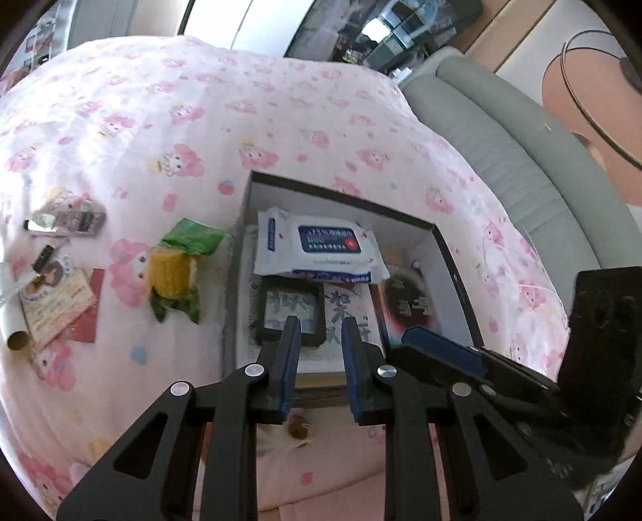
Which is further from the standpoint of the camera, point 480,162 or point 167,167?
point 480,162

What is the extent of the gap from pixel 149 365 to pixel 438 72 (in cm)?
150.7

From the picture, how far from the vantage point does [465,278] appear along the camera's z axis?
0.40m

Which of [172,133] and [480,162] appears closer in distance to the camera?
[172,133]

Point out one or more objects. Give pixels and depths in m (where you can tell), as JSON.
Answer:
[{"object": "wipes pack", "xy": [321, 249]}, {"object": "open black box", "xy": [454, 274], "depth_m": 0.310}, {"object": "pink blanket", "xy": [161, 120], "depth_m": 0.341}, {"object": "corn toy", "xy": [173, 277]}, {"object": "comb", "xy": [298, 429], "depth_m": 0.219}]

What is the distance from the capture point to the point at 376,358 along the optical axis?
0.09 meters

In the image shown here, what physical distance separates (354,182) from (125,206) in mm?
418

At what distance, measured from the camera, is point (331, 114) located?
2.125 ft

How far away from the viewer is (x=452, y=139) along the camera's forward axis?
0.76 m

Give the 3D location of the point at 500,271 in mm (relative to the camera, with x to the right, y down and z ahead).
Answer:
(423, 23, 466)

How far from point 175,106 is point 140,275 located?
394 millimetres

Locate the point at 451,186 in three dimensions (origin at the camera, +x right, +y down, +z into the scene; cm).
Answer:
(36.5, -20.9, 59.3)

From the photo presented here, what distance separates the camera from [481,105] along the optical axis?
2.325ft

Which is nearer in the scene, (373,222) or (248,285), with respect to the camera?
(248,285)

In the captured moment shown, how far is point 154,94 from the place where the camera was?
0.36 metres

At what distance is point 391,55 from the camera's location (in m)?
1.38

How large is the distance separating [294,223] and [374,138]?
471 mm

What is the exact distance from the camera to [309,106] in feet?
2.10
